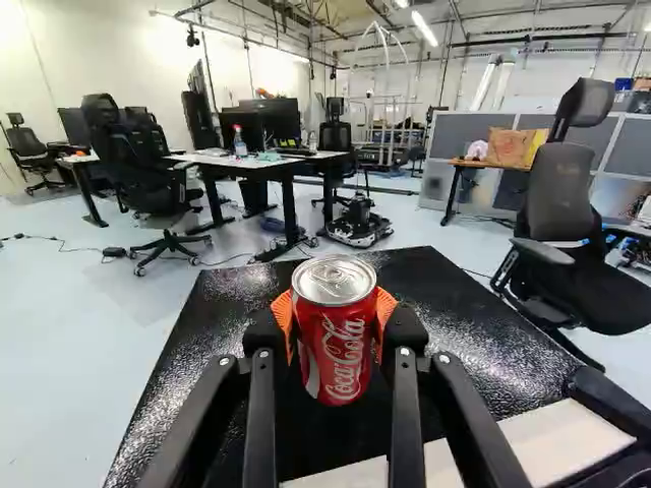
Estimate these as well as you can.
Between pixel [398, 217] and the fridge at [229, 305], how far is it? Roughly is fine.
303 centimeters.

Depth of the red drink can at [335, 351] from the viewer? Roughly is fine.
16 centimeters.

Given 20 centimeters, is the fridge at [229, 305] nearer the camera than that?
No.

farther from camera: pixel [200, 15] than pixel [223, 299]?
Yes.

